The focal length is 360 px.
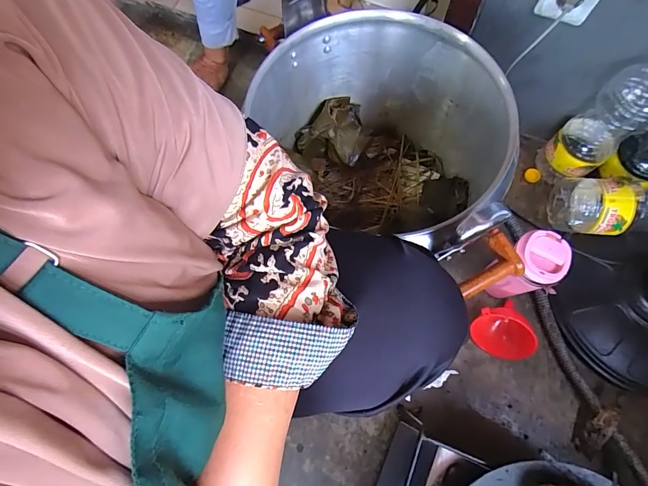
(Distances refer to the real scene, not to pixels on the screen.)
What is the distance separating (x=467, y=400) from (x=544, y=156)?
56.1 cm

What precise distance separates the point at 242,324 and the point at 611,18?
2.417ft

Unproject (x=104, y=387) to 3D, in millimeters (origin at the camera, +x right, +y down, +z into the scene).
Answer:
(-111, 72, 180)

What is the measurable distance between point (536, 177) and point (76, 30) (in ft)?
2.862

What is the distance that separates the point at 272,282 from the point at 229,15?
774mm

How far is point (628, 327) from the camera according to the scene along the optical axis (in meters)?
0.673

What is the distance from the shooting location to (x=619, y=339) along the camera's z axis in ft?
2.203

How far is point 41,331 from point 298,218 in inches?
6.59

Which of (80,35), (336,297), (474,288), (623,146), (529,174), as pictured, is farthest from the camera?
(529,174)

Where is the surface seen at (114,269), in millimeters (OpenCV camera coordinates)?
(-100, 13, 172)

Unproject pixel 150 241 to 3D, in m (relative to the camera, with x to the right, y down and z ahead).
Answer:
(-0.086, -0.001, 0.177)

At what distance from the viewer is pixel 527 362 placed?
69.6 cm

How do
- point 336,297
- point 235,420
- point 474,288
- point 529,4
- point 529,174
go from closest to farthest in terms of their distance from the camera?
1. point 235,420
2. point 336,297
3. point 474,288
4. point 529,4
5. point 529,174

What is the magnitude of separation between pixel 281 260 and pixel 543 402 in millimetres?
667

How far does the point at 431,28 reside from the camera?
1.701 ft

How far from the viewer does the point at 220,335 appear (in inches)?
9.10

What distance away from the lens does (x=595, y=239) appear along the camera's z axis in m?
0.712

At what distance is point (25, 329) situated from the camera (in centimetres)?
14.4

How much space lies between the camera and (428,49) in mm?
563

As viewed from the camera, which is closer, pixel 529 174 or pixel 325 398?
pixel 325 398

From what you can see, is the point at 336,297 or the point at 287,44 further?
the point at 287,44

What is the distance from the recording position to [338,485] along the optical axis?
2.082 ft
